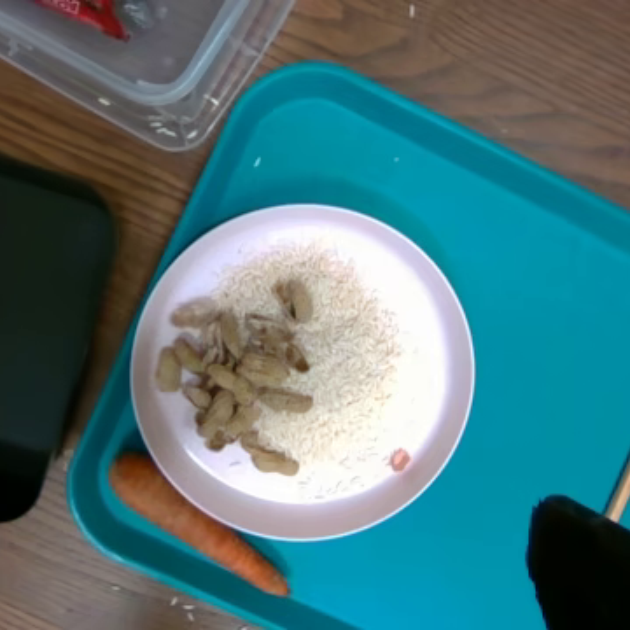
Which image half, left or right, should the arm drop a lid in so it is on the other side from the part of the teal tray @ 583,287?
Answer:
left
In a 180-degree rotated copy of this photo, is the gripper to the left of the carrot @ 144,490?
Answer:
yes
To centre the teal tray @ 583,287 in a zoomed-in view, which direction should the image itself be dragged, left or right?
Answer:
left
